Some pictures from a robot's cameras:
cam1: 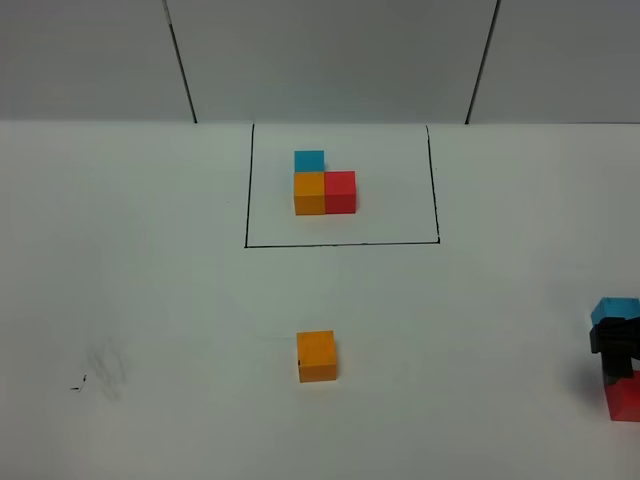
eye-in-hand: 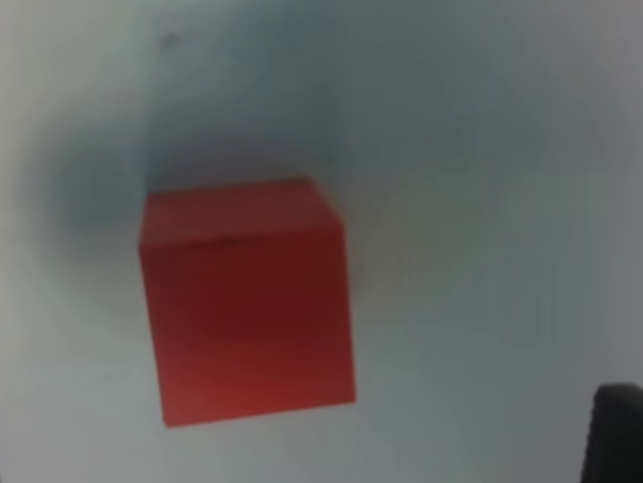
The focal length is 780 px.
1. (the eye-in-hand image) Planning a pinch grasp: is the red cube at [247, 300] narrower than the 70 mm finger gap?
yes
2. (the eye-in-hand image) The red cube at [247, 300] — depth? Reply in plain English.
The estimated depth of the red cube at [247, 300] from the camera is 154 mm.
